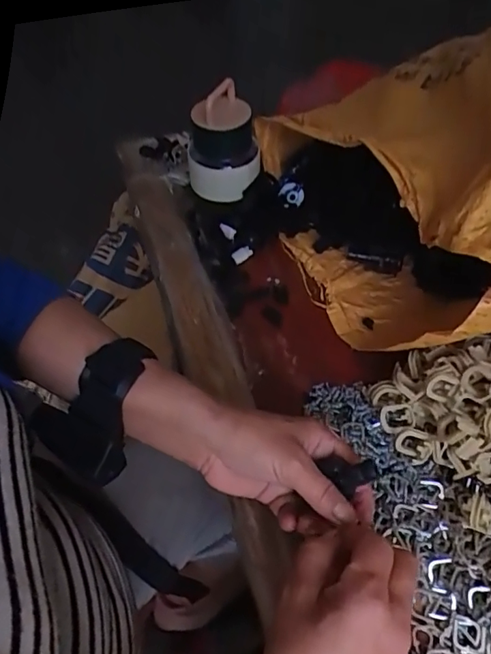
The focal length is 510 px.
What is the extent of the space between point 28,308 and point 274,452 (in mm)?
202

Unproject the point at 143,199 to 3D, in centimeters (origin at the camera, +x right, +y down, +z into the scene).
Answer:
(-11.8, -14.7, 58.4)

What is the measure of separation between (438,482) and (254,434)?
15.1 centimetres

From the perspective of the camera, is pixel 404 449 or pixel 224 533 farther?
pixel 224 533

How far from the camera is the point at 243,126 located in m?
0.527

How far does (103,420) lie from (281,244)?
295 mm

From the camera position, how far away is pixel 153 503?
19.66 inches

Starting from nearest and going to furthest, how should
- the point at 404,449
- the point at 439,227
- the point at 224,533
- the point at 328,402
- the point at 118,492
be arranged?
the point at 439,227
the point at 404,449
the point at 328,402
the point at 118,492
the point at 224,533

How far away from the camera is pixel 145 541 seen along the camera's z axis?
1.607ft

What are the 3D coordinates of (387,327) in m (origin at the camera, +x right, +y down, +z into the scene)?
(0.133, 0.000, 0.475)

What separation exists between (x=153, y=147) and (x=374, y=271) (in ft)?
1.055

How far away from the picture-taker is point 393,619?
24.9cm

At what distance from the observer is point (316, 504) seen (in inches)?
12.04

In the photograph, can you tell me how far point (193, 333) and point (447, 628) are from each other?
0.296m

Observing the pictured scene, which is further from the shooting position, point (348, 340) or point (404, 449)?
point (348, 340)

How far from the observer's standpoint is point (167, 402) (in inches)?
12.75

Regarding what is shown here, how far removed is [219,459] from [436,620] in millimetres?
177

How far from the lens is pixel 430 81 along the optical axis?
1.887 feet

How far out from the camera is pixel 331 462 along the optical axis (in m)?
0.322

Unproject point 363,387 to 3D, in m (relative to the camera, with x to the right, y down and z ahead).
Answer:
(0.099, 0.052, 0.428)

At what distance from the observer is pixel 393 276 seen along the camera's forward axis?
0.517 metres

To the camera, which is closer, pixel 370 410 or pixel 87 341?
pixel 87 341

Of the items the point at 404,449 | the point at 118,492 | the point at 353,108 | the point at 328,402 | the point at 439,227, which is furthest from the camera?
the point at 353,108
